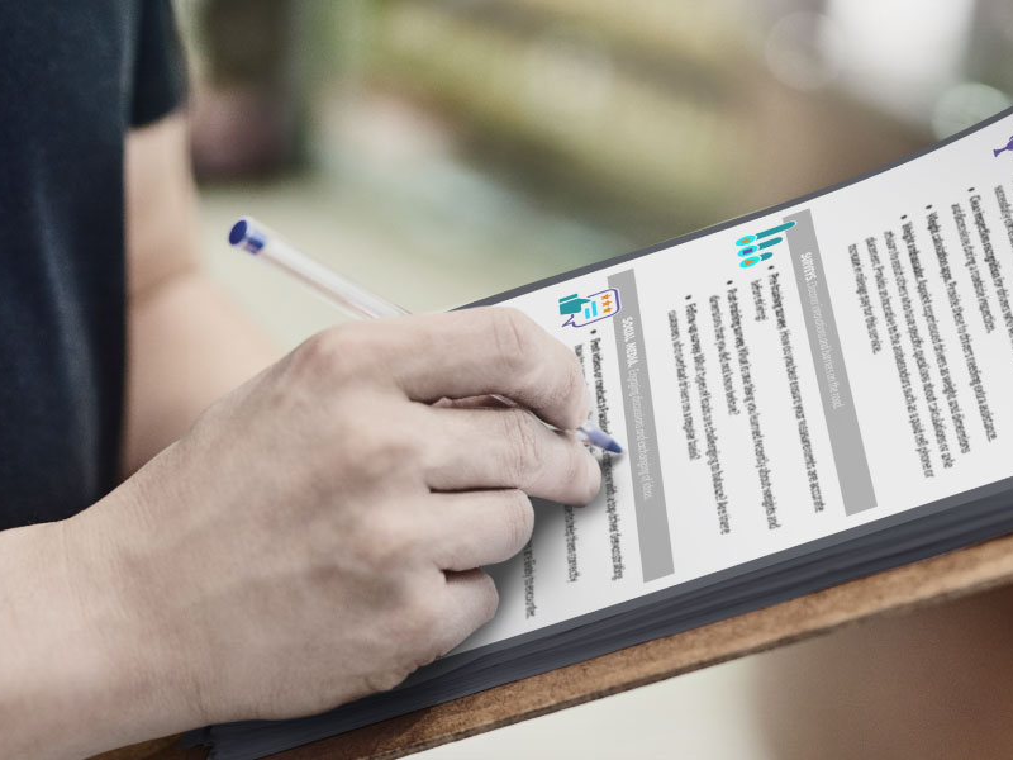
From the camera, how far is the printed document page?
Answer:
0.361 meters
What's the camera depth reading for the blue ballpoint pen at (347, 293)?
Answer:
0.411 meters
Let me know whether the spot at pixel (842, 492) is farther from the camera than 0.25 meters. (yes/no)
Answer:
Yes
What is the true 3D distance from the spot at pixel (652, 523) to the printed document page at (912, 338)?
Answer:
0.085 meters
